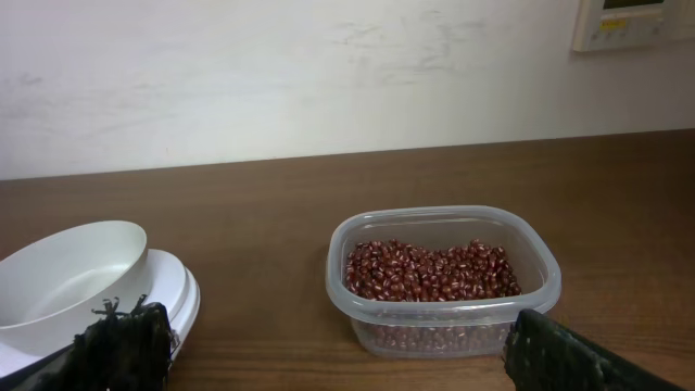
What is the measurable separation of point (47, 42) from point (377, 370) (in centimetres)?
68.3

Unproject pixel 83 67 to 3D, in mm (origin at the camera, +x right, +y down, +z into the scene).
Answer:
(-426, -207, 569)

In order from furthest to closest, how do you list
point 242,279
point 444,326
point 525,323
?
point 242,279 > point 444,326 > point 525,323

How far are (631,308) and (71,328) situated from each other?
0.427 meters

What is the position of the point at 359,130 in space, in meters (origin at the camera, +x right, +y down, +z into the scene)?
(0.027, -0.110, 0.607)

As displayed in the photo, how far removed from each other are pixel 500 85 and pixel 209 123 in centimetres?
48.8

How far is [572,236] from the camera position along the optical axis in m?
0.377

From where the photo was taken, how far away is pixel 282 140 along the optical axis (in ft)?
2.030

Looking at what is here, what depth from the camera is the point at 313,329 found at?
0.993 feet

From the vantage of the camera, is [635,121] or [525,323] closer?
[525,323]

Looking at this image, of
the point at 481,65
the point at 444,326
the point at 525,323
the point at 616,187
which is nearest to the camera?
the point at 525,323

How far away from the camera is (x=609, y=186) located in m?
0.455

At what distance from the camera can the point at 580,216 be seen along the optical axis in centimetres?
40.5

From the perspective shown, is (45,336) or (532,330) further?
(45,336)

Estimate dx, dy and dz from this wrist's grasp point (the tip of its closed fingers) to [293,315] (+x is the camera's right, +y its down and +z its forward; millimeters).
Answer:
(-46, 74, 223)

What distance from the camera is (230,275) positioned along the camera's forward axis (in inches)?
14.72

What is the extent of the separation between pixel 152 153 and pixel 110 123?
83mm

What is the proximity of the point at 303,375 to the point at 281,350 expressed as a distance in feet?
0.100

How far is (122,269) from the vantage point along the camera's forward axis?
1.066 ft

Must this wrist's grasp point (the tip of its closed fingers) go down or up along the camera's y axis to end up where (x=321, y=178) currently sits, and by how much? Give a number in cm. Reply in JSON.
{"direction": "up", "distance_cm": 6.0}

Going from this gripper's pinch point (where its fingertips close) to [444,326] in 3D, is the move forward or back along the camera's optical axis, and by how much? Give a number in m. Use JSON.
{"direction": "forward", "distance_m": 0.122}

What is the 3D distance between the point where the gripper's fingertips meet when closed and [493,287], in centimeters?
21.5

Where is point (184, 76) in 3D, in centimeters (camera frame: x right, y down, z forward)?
(-26.1, -19.3, 57.1)

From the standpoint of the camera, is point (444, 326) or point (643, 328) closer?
point (444, 326)

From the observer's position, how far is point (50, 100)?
59.6 cm

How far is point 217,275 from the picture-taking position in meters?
0.376

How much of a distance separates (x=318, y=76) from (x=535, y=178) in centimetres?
35.9
